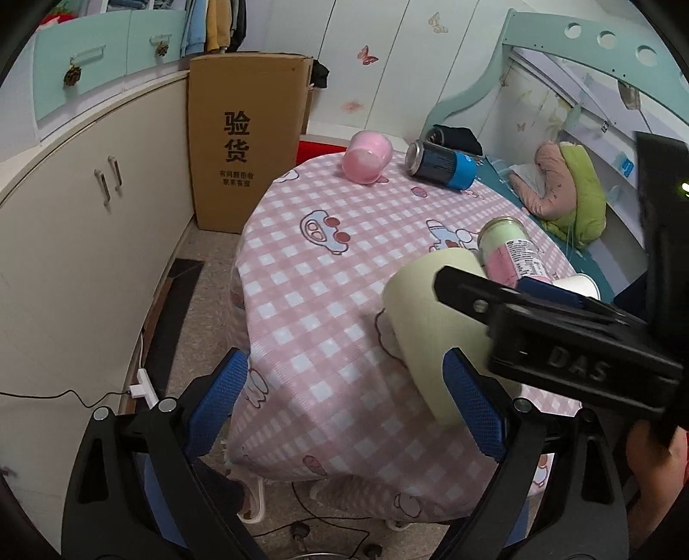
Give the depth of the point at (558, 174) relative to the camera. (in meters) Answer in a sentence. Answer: Looking through the camera, the point at (558, 174) is about 1.102 m away.
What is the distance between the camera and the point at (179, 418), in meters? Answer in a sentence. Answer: The range from the camera to the point at (179, 418) is 0.063 m.
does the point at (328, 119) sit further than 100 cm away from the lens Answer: Yes
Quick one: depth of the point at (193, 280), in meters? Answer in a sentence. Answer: Measured from the camera, the point at (193, 280) is 0.983 m away.
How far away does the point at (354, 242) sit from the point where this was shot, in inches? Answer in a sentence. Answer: The point at (354, 242) has a depth from the camera of 10.6 in.
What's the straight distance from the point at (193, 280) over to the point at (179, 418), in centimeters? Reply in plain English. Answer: Straight-line distance, the point at (193, 280) to the point at (179, 418): 109.2 cm.
